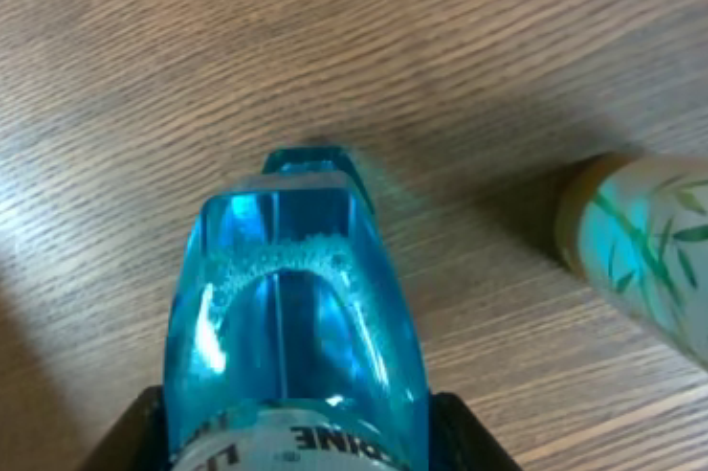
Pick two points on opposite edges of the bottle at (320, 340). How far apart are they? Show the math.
True size ≈ 3.3 cm
Endpoints: (167, 342), (416, 340)
Size in pixels = √((416 − 167)² + (342 − 340)²) = 249 px
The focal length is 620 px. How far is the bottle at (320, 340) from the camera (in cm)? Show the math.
Depth = focal length × true size ÷ size in pixels = 620 × 3.3 ÷ 249 = 8.2 cm
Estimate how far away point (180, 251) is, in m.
0.216
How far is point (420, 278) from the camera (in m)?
0.212
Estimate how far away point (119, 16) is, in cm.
20.7
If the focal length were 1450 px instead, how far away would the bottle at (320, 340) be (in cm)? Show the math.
Depth = focal length × true size ÷ size in pixels = 1450 × 3.3 ÷ 249 = 19.2 cm
